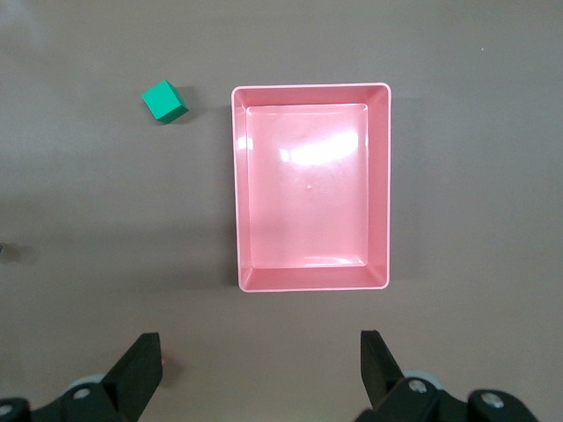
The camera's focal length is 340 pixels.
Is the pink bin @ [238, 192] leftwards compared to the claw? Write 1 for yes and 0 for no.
1

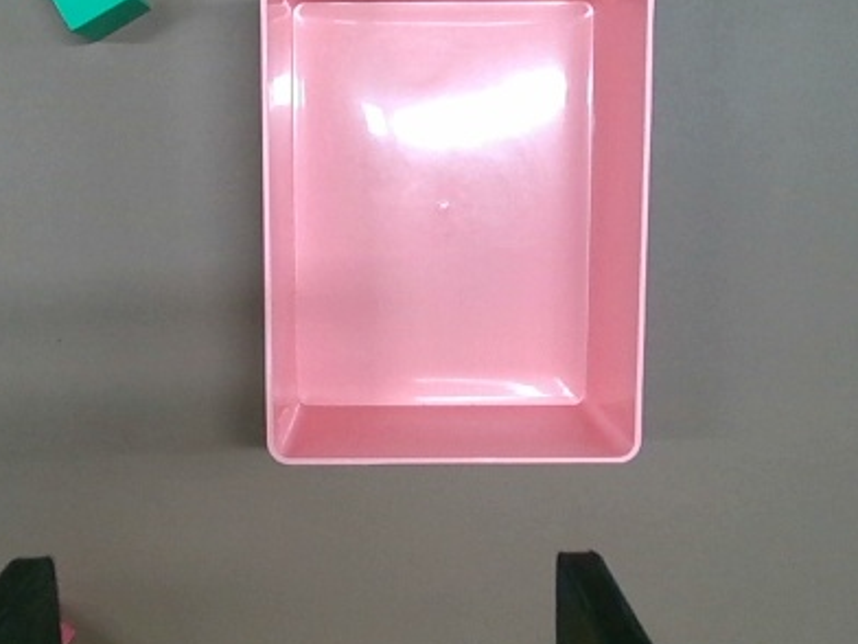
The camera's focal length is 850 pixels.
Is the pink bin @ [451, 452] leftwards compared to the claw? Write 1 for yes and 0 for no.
0

